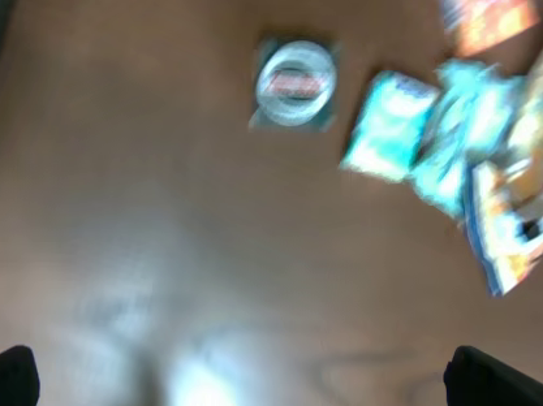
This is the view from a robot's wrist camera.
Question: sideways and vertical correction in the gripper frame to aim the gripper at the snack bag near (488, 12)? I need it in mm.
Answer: right by 208 / up by 76

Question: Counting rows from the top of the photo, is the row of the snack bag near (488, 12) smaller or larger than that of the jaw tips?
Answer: smaller

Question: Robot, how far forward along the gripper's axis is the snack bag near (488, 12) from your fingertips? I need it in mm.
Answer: 321

